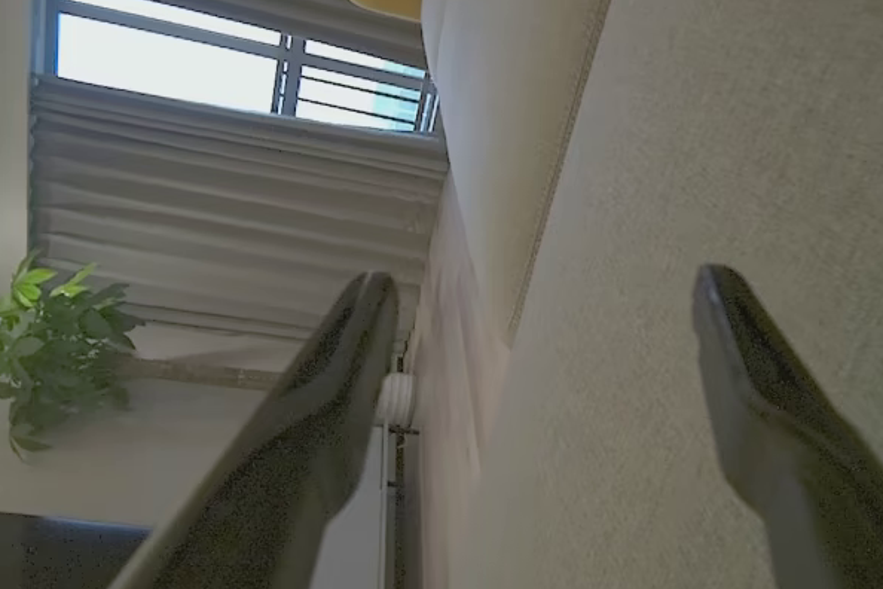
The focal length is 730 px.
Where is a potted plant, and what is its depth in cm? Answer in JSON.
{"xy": [48, 339], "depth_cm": 310.0}
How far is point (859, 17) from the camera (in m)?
0.182
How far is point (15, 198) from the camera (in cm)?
363.9
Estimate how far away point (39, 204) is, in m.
3.754
